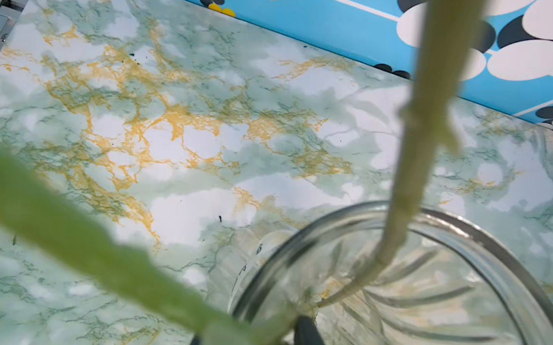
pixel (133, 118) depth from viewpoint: 0.283 m
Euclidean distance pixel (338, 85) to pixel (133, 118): 0.206 m
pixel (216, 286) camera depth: 0.275 m
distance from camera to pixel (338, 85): 0.337 m
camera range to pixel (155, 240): 0.270 m
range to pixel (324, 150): 0.319 m
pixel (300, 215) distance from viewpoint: 0.302 m
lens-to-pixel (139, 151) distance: 0.279 m
